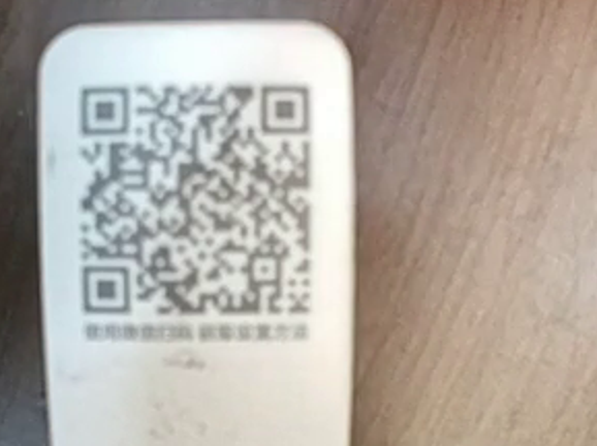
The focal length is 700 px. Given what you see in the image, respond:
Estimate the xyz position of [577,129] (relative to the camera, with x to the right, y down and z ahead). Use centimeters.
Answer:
(5.2, -1.7, 12.1)

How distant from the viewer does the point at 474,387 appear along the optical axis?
0.121 meters

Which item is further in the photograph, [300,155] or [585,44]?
[585,44]

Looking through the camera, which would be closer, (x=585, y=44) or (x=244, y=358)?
(x=244, y=358)

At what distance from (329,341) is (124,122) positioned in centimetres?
3.3

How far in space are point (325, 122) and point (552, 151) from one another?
0.063m

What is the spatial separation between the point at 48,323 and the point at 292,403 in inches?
1.13

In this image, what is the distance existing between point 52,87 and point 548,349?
0.315ft

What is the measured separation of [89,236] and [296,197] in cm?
2.3

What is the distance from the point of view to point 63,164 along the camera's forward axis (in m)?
0.072

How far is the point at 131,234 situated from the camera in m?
0.073

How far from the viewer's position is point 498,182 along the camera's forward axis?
120mm

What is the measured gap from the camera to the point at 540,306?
0.398ft

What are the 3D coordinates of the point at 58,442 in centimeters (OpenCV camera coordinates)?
(-2.7, 2.6, 7.4)

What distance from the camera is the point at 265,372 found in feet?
0.248

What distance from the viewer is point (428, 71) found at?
119 mm

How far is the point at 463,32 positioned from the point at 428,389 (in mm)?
63

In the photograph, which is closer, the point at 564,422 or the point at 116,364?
the point at 116,364

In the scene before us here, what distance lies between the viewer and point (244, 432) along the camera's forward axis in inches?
2.99

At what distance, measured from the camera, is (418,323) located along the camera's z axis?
0.120 metres

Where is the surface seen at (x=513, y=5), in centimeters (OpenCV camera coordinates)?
(4.0, -3.9, 12.0)
